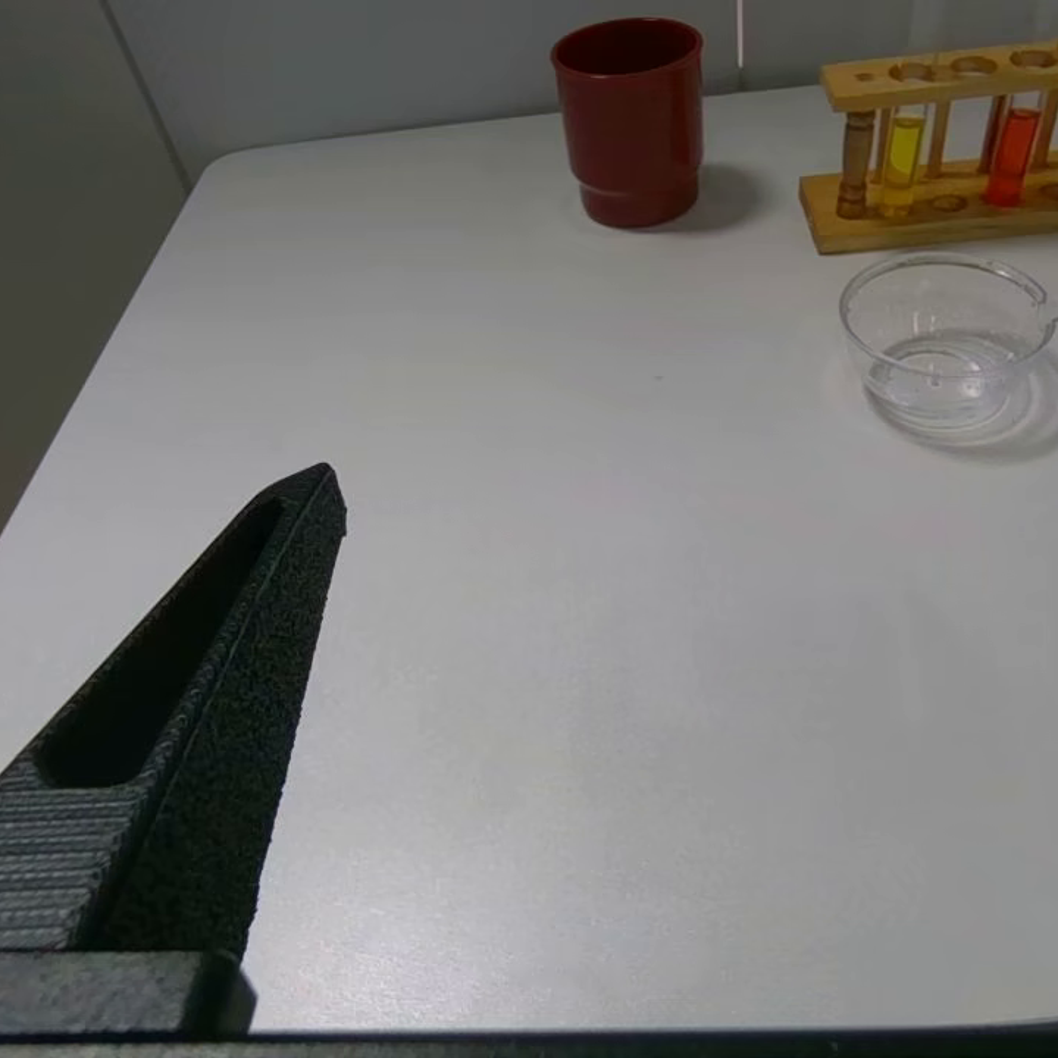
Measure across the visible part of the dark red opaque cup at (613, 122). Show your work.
Actual size ≈ 7.3 cm
Endpoints: (565, 122), (700, 122)
Size in the image = 700 - 565 = 135 px
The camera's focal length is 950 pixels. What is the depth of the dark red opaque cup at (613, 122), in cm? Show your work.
Distance = focal length · actual size / size in the image = 950 · 7.3 / 135 = 51.4 cm
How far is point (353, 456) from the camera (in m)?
0.43
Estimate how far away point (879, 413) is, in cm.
41.5
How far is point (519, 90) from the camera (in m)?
0.66
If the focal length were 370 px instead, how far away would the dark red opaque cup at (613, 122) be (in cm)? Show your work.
Distance = focal length · actual size / size in the image = 370 · 7.3 / 135 = 20.0 cm
